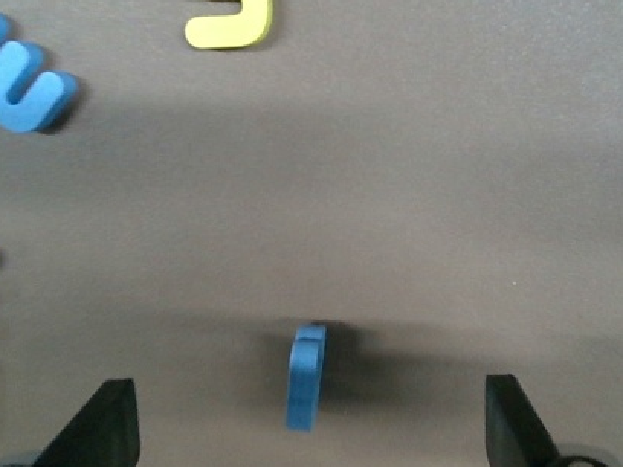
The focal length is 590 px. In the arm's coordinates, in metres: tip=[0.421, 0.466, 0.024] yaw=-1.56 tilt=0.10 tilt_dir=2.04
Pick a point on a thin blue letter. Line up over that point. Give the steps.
Thin blue letter: at (307, 373)
Where the gripper would land: (316, 371)
Gap right in the image ≈ -0.003 m
Gap up in the image ≈ -0.001 m
Image right, in the arm's axes = (cos(yaw), sin(yaw)) = (cos(-1.56), sin(-1.56)) = (0.011, -1.000)
Image up, in the arm's axes = (-sin(yaw), cos(yaw)) = (1.000, 0.011)
Move = gap right × image right + gap up × image up = -0.003 × (0.011, -1.000) + (-0.001) × (1.000, 0.011) = (-0.001, 0.003) m
Goal = tip + move = (0.421, 0.466) + (-0.001, 0.003) = (0.420, 0.469) m
Distance to move = √((-0.001)² + 0.003²) = 0.003 m
Lined up to begin with (within 0.02 m)? 0.003 < 0.02, so yes
